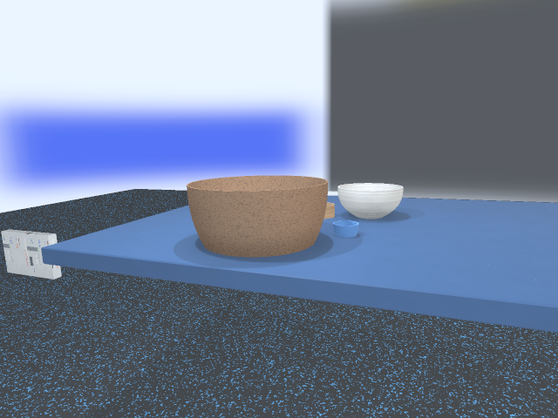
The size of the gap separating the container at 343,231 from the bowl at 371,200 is 3.6in.
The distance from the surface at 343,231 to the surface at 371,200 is 5.6in.
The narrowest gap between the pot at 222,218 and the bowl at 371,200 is 4.5in.
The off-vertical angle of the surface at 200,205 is 4 deg.
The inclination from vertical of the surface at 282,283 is 0 deg.
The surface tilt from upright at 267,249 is 23 deg.
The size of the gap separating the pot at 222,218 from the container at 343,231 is 1.1in.
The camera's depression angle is 10 deg.
